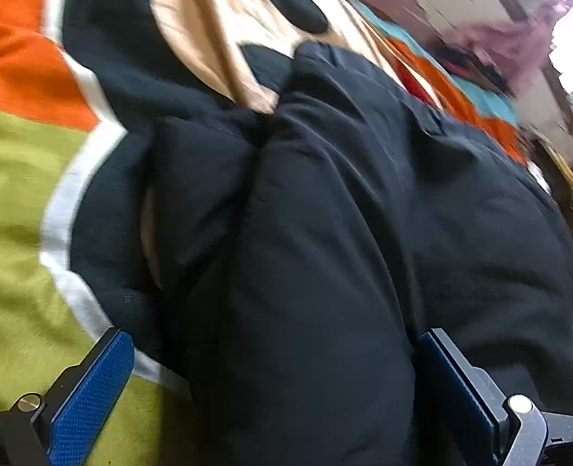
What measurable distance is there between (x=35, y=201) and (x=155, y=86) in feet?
0.349

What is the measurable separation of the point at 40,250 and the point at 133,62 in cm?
13.7

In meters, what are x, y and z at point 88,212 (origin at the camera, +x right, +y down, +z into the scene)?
(-0.089, -0.009, 0.131)

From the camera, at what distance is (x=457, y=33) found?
92.8 cm

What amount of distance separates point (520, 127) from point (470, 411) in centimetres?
165.5

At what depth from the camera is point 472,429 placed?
6.7 centimetres

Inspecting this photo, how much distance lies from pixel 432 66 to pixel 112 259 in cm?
87.2

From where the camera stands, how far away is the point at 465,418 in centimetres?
7.2

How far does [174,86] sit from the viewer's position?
0.187 metres

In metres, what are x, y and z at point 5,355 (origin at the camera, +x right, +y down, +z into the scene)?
(-0.086, 0.038, 0.069)

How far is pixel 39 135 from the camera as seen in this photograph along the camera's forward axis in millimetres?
126

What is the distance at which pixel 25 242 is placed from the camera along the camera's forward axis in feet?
0.344

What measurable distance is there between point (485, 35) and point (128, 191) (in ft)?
4.380

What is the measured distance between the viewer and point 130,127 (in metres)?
0.165

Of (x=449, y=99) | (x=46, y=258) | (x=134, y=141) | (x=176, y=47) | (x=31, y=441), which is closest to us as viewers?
(x=31, y=441)

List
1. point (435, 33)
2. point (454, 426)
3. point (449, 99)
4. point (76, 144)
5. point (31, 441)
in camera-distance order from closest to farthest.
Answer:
1. point (31, 441)
2. point (454, 426)
3. point (76, 144)
4. point (449, 99)
5. point (435, 33)

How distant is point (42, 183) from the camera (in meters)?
0.121

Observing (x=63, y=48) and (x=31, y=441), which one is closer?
(x=31, y=441)

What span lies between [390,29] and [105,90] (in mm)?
768

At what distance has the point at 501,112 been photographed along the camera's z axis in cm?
91.4

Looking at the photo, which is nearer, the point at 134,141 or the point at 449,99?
the point at 134,141

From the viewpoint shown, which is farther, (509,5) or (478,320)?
(509,5)

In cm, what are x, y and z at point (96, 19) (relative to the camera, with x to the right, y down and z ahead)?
(-13.0, -14.9, 16.7)
